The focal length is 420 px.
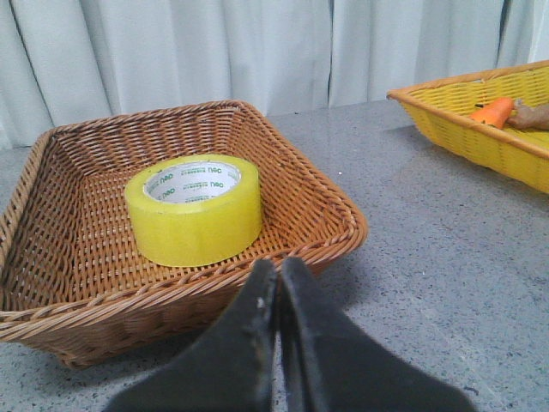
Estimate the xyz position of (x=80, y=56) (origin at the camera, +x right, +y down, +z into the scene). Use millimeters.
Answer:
(-262, -178, 573)

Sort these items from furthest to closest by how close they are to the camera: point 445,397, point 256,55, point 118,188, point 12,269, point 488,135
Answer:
1. point 256,55
2. point 118,188
3. point 488,135
4. point 12,269
5. point 445,397

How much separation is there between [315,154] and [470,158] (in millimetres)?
183

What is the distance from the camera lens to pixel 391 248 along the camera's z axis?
0.367 metres

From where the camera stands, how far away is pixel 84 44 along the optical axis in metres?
0.568

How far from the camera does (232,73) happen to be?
66.7 centimetres

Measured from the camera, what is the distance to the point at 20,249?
0.980 ft

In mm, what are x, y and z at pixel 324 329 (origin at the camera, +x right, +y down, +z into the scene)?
(9, 25, 76)

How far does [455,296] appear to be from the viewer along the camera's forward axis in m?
0.314

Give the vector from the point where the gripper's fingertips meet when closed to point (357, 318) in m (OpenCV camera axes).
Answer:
(0.058, 0.058, 0.182)

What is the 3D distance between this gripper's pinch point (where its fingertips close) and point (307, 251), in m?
0.145

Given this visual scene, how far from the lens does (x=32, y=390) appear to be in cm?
25.8

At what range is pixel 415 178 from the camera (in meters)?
0.480

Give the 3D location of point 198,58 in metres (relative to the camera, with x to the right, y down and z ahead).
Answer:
(-0.113, -0.192, 0.628)

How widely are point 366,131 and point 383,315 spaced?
36.1 centimetres

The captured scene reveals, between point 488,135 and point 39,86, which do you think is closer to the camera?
point 488,135

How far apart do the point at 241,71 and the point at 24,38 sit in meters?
0.296

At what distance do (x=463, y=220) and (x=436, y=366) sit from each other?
17.9 cm

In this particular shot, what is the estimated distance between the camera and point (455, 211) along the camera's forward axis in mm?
414

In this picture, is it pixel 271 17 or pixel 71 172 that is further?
pixel 271 17

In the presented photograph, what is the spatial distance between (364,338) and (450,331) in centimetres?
24.6

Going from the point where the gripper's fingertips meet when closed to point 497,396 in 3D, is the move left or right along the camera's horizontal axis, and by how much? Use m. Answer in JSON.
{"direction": "right", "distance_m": 0.127}

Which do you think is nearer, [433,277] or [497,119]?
[433,277]

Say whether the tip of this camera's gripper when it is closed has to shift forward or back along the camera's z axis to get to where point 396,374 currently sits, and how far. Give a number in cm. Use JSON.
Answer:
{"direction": "back", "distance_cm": 5.7}

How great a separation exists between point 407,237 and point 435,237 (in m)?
0.024

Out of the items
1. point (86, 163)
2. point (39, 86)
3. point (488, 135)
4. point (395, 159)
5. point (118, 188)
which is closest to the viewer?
point (488, 135)

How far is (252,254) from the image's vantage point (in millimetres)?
348
